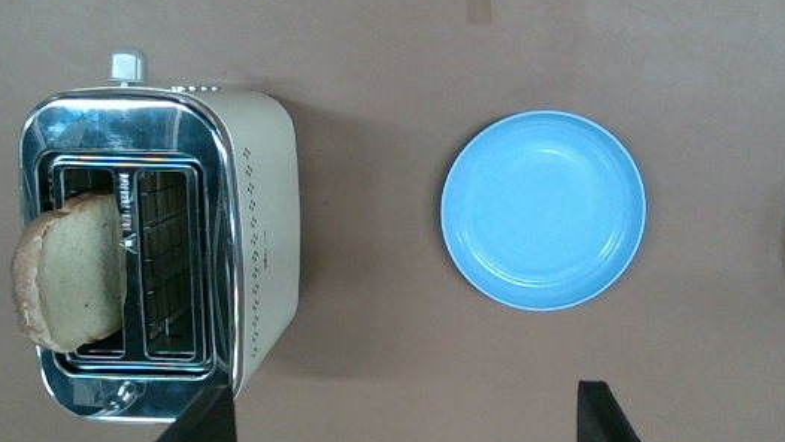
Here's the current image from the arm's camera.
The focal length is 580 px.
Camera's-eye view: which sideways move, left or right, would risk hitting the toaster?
Left.
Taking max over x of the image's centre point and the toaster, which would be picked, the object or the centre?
The centre.
